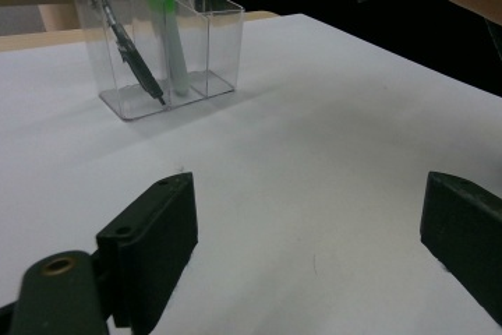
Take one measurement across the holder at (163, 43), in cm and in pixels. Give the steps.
Real size ≈ 13.1 cm
Opposite edges: (89, 60), (239, 60)
Size in the image = 239 - 89 = 150 px
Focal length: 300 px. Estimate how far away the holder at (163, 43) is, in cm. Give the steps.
Depth = focal length * real size / size in the image = 300 * 13.1 / 150 = 26.2 cm
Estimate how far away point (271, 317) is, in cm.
16.1
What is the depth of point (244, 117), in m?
0.301
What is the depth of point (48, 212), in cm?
18.2
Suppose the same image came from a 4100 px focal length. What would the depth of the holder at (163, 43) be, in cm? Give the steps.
Depth = focal length * real size / size in the image = 4100 * 13.1 / 150 = 358.1 cm
